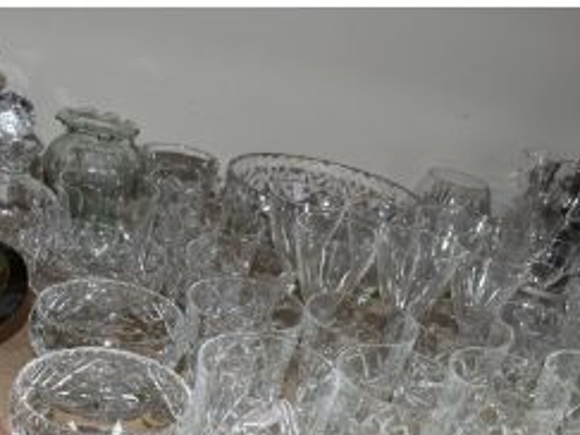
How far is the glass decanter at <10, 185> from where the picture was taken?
approximately 1261 mm
